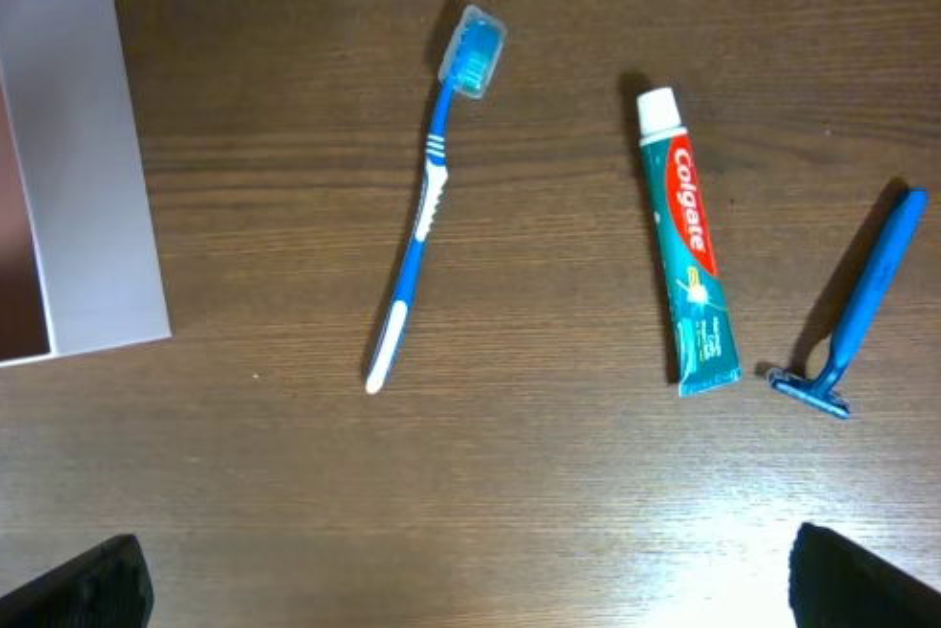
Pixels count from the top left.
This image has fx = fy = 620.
For the quickest grab of the toothpaste tube, should the gripper parked at the right or left edge of the picture be used?
Right
If something struck the toothpaste tube on its left as seen in the photo, would the toothpaste tube move toward the middle or the edge of the frame?
The edge
